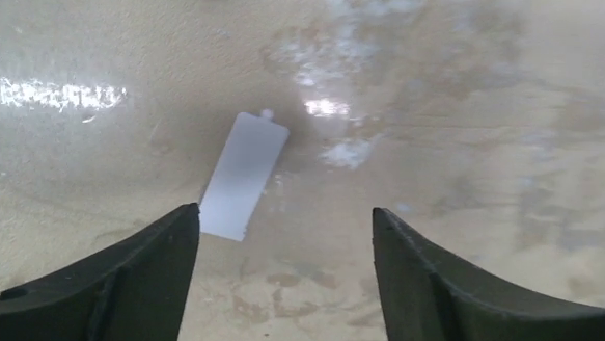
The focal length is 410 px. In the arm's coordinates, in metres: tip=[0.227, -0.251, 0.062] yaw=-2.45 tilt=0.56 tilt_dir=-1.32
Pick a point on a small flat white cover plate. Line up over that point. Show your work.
Small flat white cover plate: at (243, 177)
Spot straight below the gripper: (263, 170)
Error right in the picture ≈ -0.009 m
Error up in the picture ≈ -0.003 m
Picture right, in the arm's axes = (cos(yaw), sin(yaw)) = (cos(-2.45), sin(-2.45)) = (-0.770, -0.638)
Picture up, in the arm's axes = (-sin(yaw), cos(yaw)) = (0.638, -0.770)
Move = error right × picture right + error up × picture up = -0.009 × (-0.770, -0.638) + (-0.003) × (0.638, -0.770) = (0.005, 0.008) m
Goal = tip + move = (0.227, -0.251) + (0.005, 0.008) = (0.232, -0.243) m
Distance to move = √(0.005² + 0.008²) = 0.009 m
Lined up to begin with (within 0.02 m)? 0.009 < 0.02, so yes
